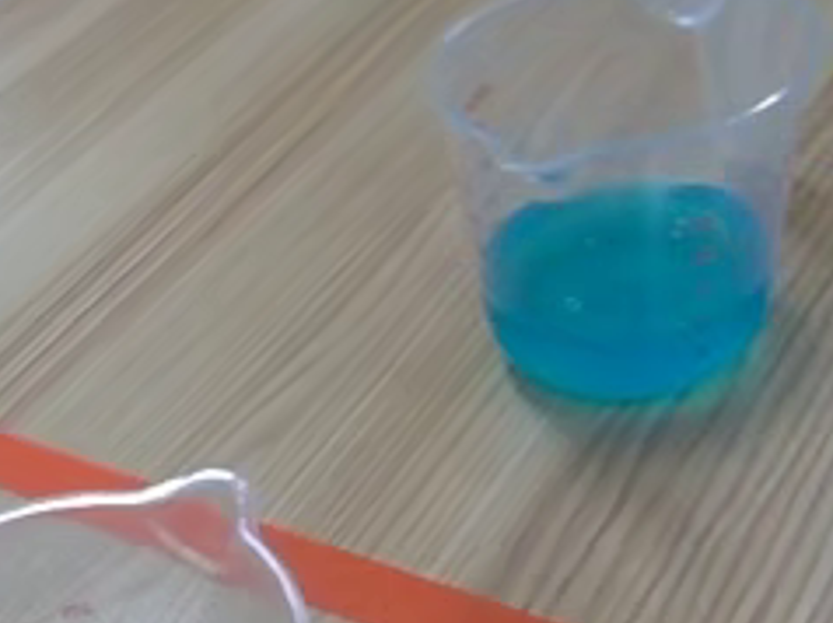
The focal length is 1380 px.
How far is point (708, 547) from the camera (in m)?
0.328
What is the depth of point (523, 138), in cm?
38.4
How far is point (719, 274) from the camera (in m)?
0.334
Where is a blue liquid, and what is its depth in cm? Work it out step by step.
Position in the image: (628, 288)
Opposite edges: (488, 292), (768, 292)
Apparent size = 768 - 488 = 280 px
Physical size ≈ 7.0 cm
Distance from the camera = focal length * physical size / apparent size = 1380 * 7.0 / 280 = 34.5 cm
